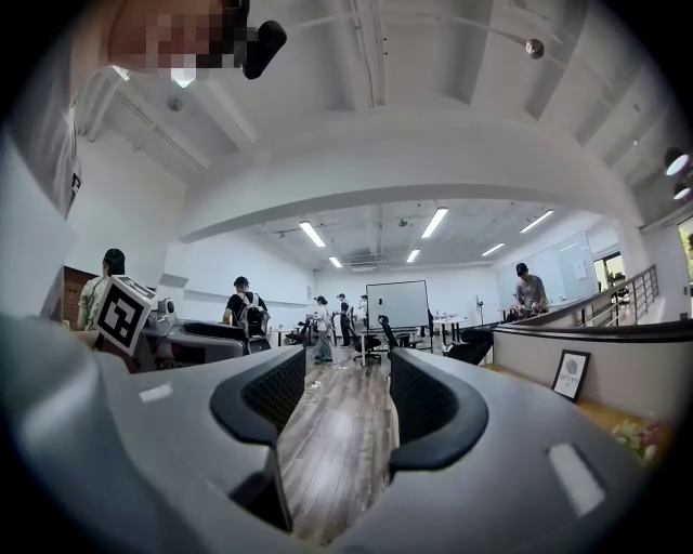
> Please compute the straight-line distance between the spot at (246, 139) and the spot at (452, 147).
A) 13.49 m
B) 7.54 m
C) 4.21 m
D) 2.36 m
D
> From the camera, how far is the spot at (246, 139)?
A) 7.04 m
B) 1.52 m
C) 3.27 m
B
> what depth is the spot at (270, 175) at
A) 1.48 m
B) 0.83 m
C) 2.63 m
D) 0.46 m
A
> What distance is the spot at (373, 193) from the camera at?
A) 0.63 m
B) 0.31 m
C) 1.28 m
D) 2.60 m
C
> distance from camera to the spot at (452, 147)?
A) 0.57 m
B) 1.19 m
B
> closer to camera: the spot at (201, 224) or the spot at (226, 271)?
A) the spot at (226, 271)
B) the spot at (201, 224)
B
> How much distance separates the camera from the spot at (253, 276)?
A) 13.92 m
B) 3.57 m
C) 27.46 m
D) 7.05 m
B
